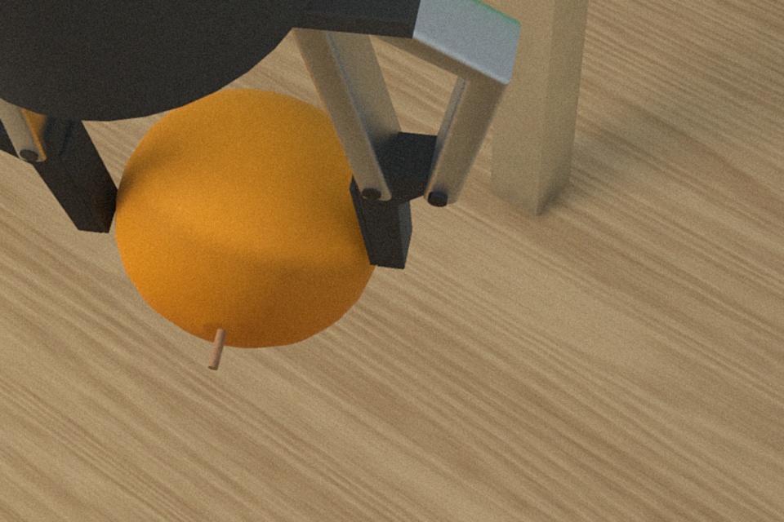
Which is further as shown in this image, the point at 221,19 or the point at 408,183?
the point at 408,183

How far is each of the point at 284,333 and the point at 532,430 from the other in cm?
118.3

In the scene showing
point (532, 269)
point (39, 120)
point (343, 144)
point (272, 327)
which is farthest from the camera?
point (532, 269)

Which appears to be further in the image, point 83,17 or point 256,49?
point 256,49

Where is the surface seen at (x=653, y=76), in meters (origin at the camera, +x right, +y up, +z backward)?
(0.295, 0.208, -1.892)

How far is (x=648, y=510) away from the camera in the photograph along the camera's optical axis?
5.004ft

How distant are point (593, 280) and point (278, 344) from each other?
129.3 cm

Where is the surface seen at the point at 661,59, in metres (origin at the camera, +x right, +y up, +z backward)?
(0.307, 0.229, -1.909)

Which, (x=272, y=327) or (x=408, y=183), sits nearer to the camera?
(x=408, y=183)

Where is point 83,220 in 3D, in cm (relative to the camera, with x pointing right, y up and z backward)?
(-7.8, 1.0, -42.5)

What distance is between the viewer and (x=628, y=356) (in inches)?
64.51

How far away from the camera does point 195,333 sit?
16.84 inches

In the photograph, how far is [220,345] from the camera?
0.416m

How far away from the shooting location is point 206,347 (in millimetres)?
1649

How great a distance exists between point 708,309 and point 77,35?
1.444 meters

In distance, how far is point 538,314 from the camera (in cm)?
167.3

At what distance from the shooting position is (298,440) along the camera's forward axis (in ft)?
5.176

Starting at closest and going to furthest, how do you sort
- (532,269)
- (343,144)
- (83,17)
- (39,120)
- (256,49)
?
(83,17), (256,49), (343,144), (39,120), (532,269)

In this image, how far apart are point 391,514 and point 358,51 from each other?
1214 mm

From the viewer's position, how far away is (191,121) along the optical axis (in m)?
0.410

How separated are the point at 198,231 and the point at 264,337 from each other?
0.036 m

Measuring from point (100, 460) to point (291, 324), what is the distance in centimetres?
118.8

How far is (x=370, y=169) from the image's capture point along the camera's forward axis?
366 mm
